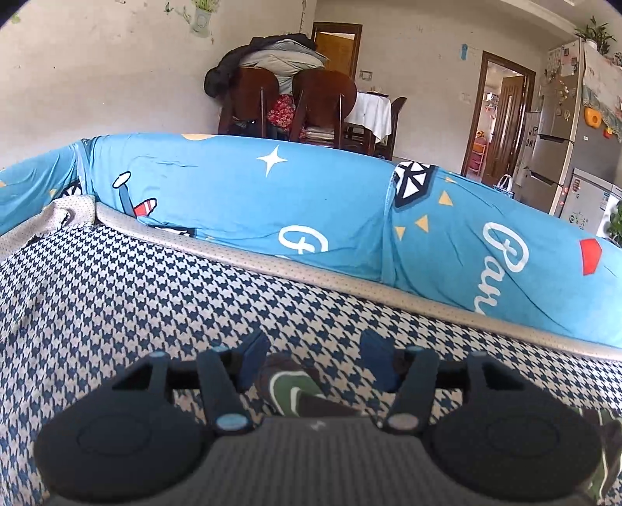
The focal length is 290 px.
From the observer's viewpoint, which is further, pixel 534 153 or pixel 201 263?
pixel 534 153

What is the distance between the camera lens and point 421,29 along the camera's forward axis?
2.754 metres

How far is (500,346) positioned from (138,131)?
1.508 metres

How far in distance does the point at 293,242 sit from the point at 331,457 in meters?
0.381

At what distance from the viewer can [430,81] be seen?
3.114 meters

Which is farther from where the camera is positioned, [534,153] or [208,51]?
[534,153]

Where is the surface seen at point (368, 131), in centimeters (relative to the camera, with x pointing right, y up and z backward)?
(33.0, 87.7, -169.0)

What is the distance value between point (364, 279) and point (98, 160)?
2.051 feet

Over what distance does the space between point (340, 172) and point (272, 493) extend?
1.282ft

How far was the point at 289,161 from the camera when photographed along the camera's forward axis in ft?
1.326

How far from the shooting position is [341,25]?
119.17 inches

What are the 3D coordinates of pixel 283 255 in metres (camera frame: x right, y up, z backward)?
(-0.049, 0.019, -0.428)

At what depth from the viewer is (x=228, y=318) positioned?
1.062 feet

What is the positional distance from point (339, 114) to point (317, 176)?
122.5 cm

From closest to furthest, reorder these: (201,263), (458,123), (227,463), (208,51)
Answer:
(227,463)
(201,263)
(208,51)
(458,123)

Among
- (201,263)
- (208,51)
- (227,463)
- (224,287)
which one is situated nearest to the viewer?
(227,463)

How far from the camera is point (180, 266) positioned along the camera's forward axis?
15.67 inches

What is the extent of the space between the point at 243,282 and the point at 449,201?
301 mm

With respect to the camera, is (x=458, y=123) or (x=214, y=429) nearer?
(x=214, y=429)

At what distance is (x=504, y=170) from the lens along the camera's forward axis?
3400 mm

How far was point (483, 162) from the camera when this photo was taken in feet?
12.659

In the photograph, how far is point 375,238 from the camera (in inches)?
15.14

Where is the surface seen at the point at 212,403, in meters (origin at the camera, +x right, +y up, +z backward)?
(-0.027, -0.034, -0.065)
